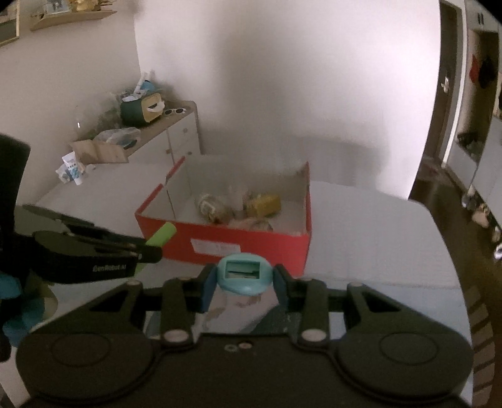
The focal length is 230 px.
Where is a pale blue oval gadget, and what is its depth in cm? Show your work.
Position in the image: (243, 274)
Edge pixels: (243, 294), (245, 252)
Apparent size = √((245 - 243)² + (294 - 252)²) = 42 px
True size ≈ 2.9 cm
Distance = focal length × true size / apparent size = 230 × 2.9 / 42 = 15.9 cm
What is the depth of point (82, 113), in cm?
72.5
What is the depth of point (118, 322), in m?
0.062
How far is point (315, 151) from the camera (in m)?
1.158
